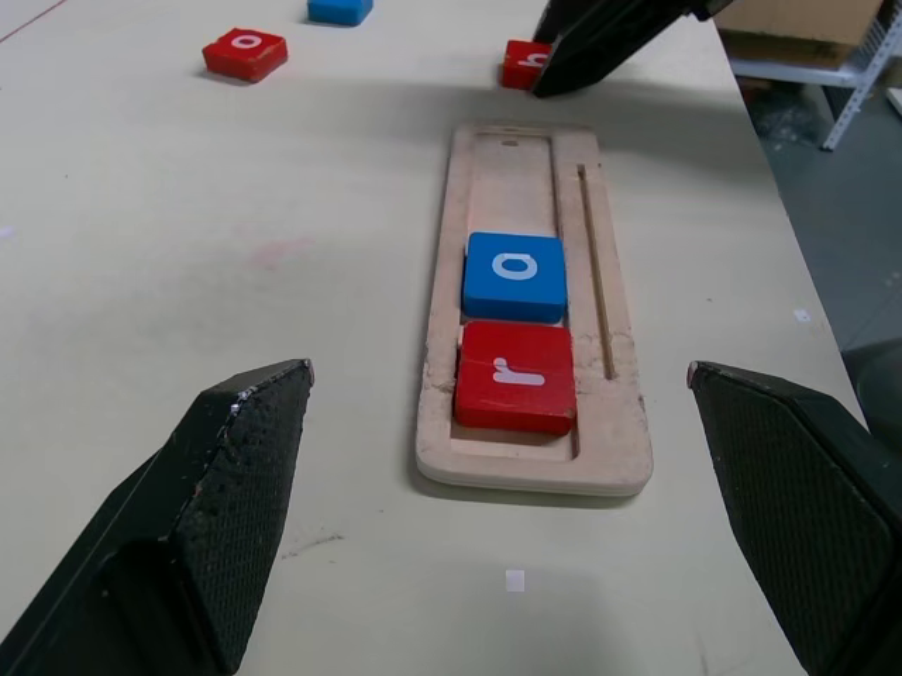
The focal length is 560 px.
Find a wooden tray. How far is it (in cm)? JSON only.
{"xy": [522, 179], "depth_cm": 22.9}
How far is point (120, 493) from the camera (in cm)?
6.2
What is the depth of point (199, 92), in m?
0.285
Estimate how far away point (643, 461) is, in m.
0.147
